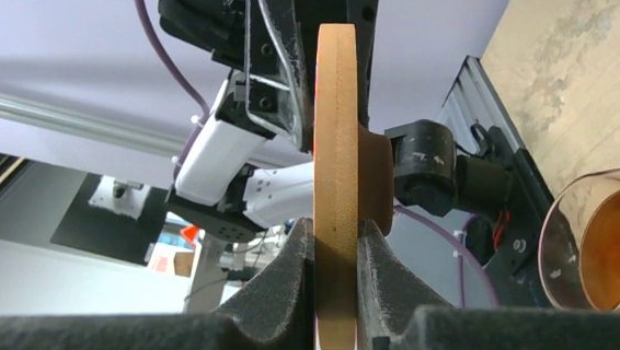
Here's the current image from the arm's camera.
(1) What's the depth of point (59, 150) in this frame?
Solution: Point (59, 150) has a depth from the camera of 102 cm.
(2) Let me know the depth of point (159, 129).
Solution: From the viewpoint of this photo, point (159, 129) is 87 cm away.
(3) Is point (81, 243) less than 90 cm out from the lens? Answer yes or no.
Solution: no
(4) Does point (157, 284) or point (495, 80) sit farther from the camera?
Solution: Between point (495, 80) and point (157, 284), the one that lies farther from the camera is point (157, 284).
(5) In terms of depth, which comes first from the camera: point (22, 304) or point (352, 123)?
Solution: Checking point (22, 304) against point (352, 123), the one with less depth is point (352, 123).
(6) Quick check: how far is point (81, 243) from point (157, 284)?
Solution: Straight-line distance, point (81, 243) to point (157, 284): 212 cm.
